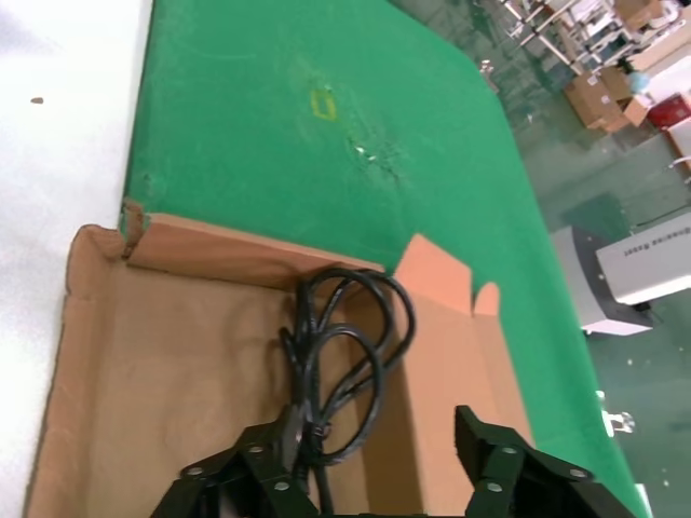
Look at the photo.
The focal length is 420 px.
the spot at pixel (x=205, y=326) depth estimate (cm): 27.3
range to the spot at pixel (x=195, y=45) (cm): 37.6
the spot at pixel (x=114, y=162) → the spot at pixel (x=261, y=226) length (cm): 11.2
the spot at pixel (x=99, y=40) camera range (cm): 32.5
the spot at pixel (x=114, y=162) range from camera (cm): 29.0
straight-line distance the spot at pixel (x=205, y=326) to the spot at pixel (x=266, y=164) (cm): 16.0
